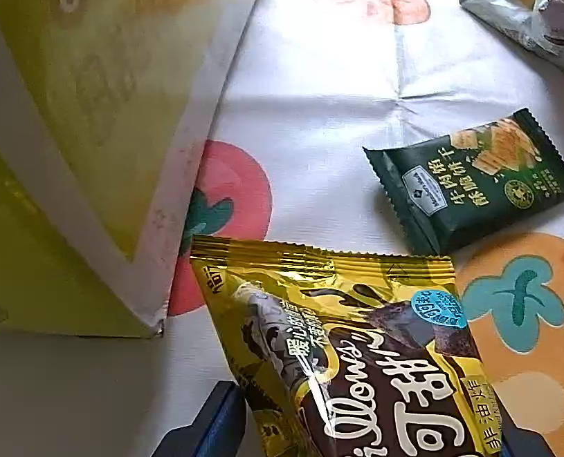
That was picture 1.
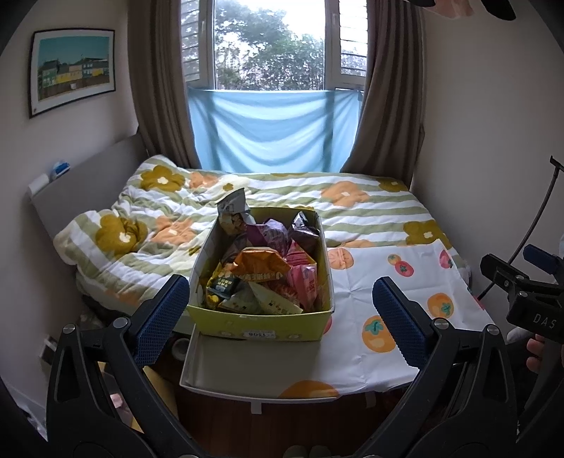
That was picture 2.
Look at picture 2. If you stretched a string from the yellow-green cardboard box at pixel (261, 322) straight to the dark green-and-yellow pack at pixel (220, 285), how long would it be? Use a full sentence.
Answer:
The vector from the yellow-green cardboard box at pixel (261, 322) to the dark green-and-yellow pack at pixel (220, 285) has a length of 4.8 inches.
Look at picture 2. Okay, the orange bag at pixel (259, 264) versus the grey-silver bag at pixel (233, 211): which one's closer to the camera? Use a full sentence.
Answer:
Comparing how far the orange bag at pixel (259, 264) and the grey-silver bag at pixel (233, 211) are from the camera, the nearer is the orange bag.
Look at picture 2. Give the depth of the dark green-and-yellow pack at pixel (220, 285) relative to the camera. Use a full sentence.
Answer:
The camera sees the dark green-and-yellow pack at pixel (220, 285) at a depth of 16.4 inches.
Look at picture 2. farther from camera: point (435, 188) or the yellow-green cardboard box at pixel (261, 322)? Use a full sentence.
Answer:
Between point (435, 188) and the yellow-green cardboard box at pixel (261, 322), the more distant from the lens is point (435, 188).
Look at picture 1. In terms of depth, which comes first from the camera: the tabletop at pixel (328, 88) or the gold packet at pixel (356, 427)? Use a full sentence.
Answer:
Between the tabletop at pixel (328, 88) and the gold packet at pixel (356, 427), the one more in the foreground is the gold packet.
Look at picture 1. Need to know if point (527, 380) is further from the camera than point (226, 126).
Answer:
Nope
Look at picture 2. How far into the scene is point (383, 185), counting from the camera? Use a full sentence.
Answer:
Point (383, 185) has a depth from the camera of 57.5 inches.
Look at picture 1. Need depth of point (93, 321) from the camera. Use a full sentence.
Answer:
Relative to the camera, point (93, 321) sits at a depth of 5.1 inches.
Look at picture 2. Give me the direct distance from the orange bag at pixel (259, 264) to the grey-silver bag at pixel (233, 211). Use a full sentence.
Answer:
In the real scene, the orange bag at pixel (259, 264) and the grey-silver bag at pixel (233, 211) are separated by 7.1 inches, point to point.
